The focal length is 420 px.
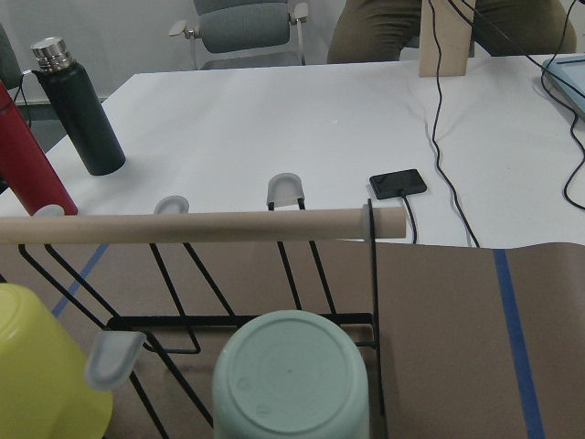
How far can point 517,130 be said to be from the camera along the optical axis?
70.9 cm

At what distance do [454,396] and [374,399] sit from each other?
0.183 feet

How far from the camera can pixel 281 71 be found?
101.4 centimetres

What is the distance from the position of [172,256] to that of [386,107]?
0.554 meters

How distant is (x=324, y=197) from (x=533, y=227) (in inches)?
11.04

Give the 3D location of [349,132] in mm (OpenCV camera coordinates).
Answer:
(104, -162, 772)

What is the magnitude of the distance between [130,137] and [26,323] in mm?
736

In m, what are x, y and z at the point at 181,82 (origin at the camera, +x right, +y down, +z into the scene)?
(-0.274, -0.341, 1.046)

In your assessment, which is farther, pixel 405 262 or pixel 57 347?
pixel 405 262

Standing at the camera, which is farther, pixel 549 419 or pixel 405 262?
pixel 405 262

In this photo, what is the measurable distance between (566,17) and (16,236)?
1.179 m

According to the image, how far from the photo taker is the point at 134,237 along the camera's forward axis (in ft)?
0.655

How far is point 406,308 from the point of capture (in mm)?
351

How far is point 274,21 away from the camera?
1.920 m

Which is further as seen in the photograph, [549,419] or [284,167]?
[284,167]

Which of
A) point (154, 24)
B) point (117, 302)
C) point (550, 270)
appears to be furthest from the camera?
point (154, 24)

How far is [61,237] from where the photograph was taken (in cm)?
20.6

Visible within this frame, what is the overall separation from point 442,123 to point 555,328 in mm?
511

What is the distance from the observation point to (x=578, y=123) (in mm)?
702

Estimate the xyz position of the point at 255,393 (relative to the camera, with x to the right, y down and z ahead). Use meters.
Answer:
(-0.013, 0.061, 0.150)

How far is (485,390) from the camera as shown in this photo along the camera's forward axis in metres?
0.293

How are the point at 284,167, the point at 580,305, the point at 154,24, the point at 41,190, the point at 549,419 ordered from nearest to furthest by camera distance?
1. the point at 549,419
2. the point at 580,305
3. the point at 41,190
4. the point at 284,167
5. the point at 154,24

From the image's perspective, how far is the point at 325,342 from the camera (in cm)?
16.4
